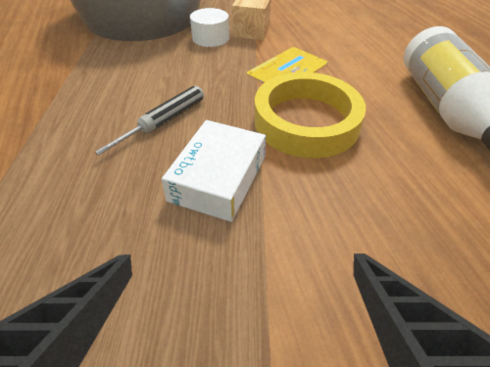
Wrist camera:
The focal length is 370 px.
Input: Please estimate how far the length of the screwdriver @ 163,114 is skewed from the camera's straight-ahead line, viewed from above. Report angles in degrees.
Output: approximately 41°
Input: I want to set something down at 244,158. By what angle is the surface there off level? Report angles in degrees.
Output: approximately 0°
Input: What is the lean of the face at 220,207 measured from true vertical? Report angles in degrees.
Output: approximately 0°
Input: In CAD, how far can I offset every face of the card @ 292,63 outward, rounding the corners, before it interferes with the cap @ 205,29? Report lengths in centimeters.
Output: approximately 6.7 centimetres
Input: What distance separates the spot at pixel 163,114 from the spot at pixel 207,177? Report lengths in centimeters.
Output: approximately 10.2 centimetres
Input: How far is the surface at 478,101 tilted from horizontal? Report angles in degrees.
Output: approximately 48°
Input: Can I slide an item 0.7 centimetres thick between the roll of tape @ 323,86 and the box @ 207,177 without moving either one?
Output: yes
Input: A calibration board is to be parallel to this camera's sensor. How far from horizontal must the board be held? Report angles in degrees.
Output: approximately 42°
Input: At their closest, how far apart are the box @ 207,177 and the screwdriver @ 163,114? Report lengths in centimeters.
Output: approximately 4.4 centimetres
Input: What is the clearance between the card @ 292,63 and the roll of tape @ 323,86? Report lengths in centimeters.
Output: approximately 0.4 centimetres
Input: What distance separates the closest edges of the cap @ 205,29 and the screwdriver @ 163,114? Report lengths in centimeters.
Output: approximately 10.8 centimetres
